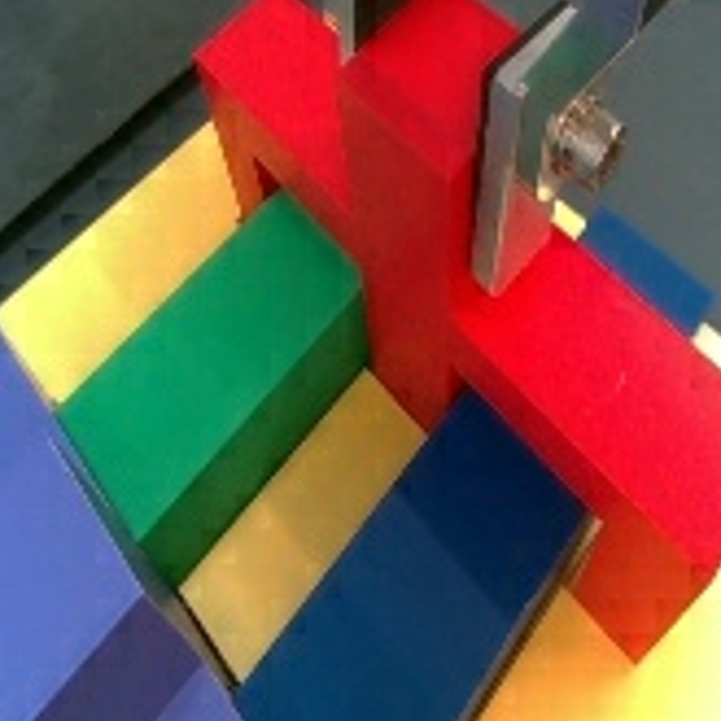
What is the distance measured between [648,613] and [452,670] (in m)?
0.044

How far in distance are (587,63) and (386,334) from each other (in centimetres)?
8.5

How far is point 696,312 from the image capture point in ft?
0.570

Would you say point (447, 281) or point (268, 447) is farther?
point (268, 447)

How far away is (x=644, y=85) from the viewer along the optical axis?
32.2cm

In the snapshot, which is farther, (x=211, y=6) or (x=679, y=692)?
(x=211, y=6)

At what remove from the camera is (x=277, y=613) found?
0.588 ft

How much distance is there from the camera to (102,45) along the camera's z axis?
0.313 metres

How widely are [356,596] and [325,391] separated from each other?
0.180 feet

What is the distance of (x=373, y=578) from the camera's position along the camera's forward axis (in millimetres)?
152

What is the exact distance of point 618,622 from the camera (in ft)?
0.530

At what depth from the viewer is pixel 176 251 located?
0.750 ft

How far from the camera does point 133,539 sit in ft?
0.514

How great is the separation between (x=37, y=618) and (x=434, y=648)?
0.077 metres

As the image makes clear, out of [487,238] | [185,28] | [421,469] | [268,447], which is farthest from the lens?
[185,28]

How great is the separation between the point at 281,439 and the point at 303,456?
1.1 centimetres

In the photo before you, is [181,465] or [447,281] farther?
[181,465]

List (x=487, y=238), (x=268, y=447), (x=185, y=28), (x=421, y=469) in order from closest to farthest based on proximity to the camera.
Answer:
(x=487, y=238) < (x=421, y=469) < (x=268, y=447) < (x=185, y=28)

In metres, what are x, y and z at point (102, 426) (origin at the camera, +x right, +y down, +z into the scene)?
(-0.063, 0.012, 0.173)

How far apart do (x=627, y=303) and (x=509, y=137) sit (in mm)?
49

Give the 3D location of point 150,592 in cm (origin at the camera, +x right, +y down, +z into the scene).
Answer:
(-3.5, 2.9, 11.8)

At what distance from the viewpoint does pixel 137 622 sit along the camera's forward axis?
110mm

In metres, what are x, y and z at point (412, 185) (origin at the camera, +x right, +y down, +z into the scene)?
(0.010, -0.025, 0.127)
